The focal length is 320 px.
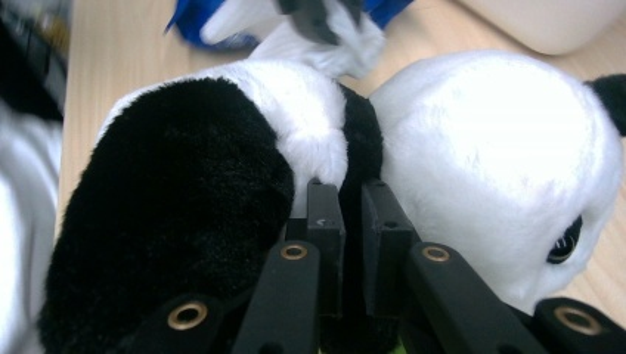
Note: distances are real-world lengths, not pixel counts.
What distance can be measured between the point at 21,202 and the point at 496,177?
1.226 ft

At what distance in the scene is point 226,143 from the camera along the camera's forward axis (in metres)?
0.10

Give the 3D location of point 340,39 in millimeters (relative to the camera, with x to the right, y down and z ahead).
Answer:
(11, -54, 125)

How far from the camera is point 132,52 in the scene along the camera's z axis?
28.1 centimetres

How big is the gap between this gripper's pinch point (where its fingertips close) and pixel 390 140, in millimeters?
33

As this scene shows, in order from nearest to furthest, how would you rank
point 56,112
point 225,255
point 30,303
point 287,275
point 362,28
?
point 287,275, point 225,255, point 362,28, point 30,303, point 56,112

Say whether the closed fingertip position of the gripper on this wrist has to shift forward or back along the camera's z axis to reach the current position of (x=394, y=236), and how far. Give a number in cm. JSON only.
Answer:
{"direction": "back", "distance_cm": 4.1}

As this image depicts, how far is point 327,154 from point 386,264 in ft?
0.17

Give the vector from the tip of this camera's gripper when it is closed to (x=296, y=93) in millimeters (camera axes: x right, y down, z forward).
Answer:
(-15, -37, 6)

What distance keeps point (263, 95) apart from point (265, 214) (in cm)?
4.5

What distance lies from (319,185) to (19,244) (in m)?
0.31

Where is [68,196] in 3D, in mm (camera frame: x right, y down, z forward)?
(-176, 14, 229)

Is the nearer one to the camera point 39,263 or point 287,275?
point 287,275

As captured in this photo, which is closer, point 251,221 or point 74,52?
point 251,221

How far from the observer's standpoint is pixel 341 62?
0.432ft

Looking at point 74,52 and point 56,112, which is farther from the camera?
point 56,112

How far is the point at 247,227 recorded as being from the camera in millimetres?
99

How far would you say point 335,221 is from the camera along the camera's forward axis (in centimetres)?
7.5

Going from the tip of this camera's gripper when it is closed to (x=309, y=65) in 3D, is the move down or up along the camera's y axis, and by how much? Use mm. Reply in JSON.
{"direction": "up", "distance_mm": 52}

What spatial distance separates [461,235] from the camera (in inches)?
4.54

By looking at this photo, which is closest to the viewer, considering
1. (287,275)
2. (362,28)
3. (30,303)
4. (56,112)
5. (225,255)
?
(287,275)

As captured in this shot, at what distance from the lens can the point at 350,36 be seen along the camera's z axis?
12.6 centimetres

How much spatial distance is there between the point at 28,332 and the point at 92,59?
9.30 inches

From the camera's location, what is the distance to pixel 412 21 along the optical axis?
299 mm

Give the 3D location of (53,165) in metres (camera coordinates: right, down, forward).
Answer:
(-0.271, -0.011, 0.333)

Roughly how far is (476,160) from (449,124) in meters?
0.02

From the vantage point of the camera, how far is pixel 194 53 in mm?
282
